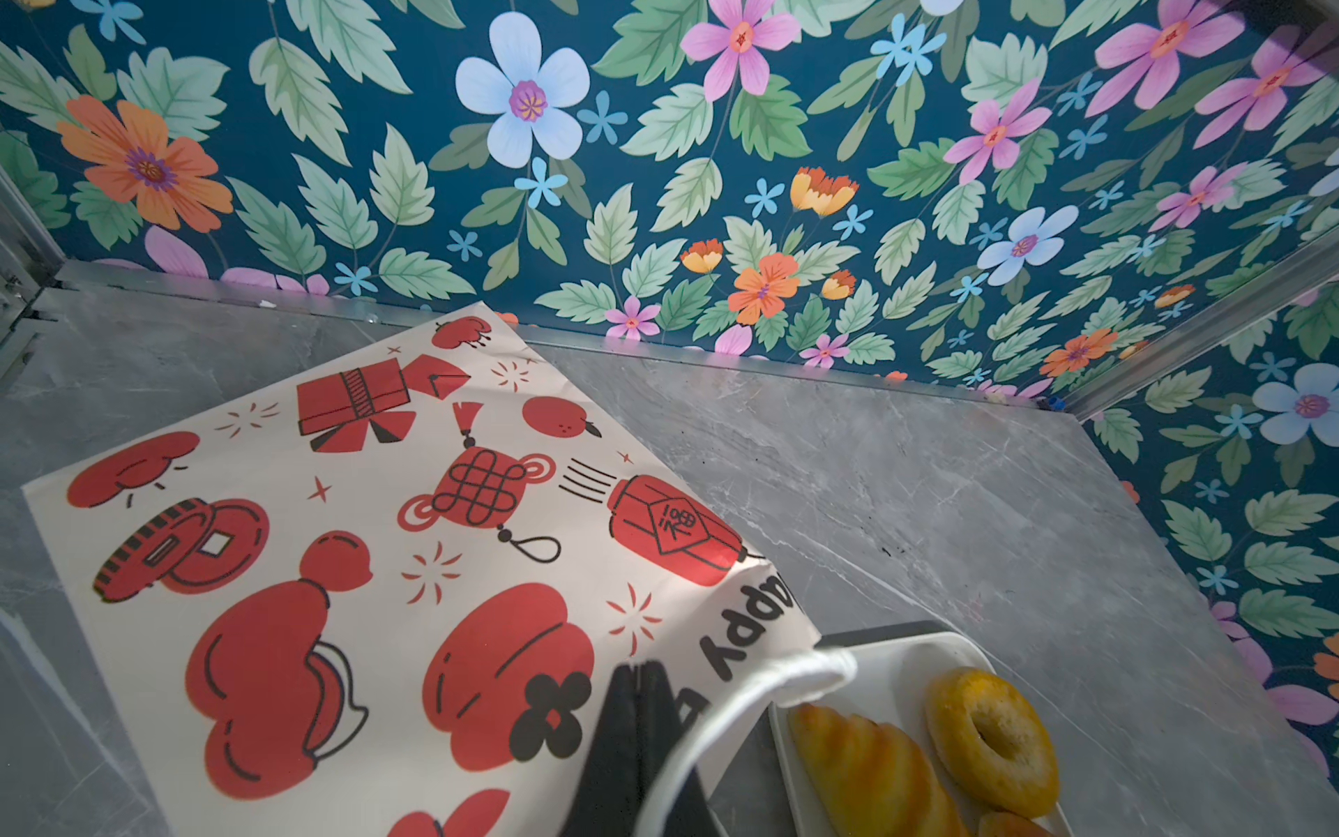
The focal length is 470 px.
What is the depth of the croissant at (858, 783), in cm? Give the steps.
Physical span ≈ 7.4 cm
Edge pixels: (821, 802), (924, 753)
Span in pixels = √((924 - 821)² + (802 - 753)²) = 114 px
Distance from the camera = focal length × physical span / span in pixels = 470 × 7.4 / 114 = 30.5 cm
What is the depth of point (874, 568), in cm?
42.6
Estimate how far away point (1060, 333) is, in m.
0.595
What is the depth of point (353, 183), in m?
0.349
